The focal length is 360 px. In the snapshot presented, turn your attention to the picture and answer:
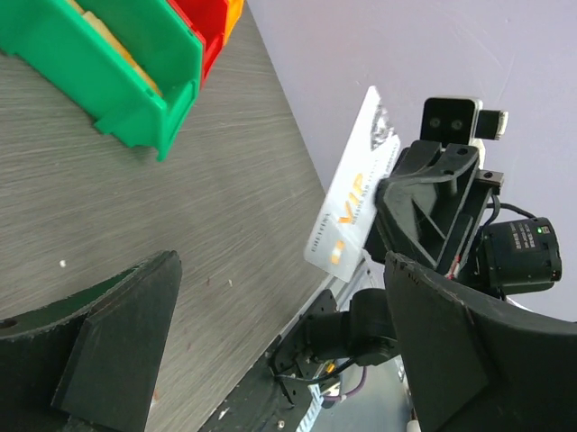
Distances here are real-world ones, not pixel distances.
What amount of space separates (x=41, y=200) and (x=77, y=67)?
11.1 centimetres

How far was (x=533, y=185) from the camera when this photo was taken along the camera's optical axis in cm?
59.8

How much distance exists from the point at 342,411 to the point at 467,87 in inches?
22.23

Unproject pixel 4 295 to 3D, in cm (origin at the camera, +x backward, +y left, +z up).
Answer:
(-23.5, 19.1, -5.2)

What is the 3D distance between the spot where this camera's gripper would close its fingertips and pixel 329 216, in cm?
3.1

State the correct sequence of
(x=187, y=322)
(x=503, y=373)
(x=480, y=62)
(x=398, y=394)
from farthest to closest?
(x=398, y=394)
(x=480, y=62)
(x=187, y=322)
(x=503, y=373)

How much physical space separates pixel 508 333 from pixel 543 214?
665mm

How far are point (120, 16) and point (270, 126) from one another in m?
0.297

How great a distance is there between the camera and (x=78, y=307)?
8.6cm

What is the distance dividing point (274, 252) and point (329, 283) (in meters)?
0.155

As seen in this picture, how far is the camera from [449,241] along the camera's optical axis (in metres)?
0.239

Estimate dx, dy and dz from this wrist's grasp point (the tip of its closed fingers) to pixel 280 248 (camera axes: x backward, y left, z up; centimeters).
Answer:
(-37.7, 0.9, -2.8)

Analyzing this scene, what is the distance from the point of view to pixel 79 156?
0.307m

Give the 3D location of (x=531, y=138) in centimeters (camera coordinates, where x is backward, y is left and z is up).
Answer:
(-57.8, -40.0, 13.2)

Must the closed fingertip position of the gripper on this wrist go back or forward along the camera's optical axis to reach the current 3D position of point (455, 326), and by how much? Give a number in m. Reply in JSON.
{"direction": "back", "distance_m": 0.062}

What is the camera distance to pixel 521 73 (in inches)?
22.00

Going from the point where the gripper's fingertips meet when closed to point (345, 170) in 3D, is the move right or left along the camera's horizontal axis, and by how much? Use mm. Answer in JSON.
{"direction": "right", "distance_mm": 29}

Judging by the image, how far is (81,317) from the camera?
0.079 meters

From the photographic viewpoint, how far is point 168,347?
0.325 meters

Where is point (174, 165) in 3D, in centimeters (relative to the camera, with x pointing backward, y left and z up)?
(-39.7, 12.9, 5.9)

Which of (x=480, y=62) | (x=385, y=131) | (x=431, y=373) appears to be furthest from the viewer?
(x=480, y=62)

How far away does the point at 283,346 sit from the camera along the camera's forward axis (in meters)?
0.453

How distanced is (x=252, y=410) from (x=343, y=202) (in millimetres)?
318

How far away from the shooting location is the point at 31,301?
246 mm

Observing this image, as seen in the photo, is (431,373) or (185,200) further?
(185,200)

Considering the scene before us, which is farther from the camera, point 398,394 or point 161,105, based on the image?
point 398,394

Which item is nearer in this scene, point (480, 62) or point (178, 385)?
point (178, 385)
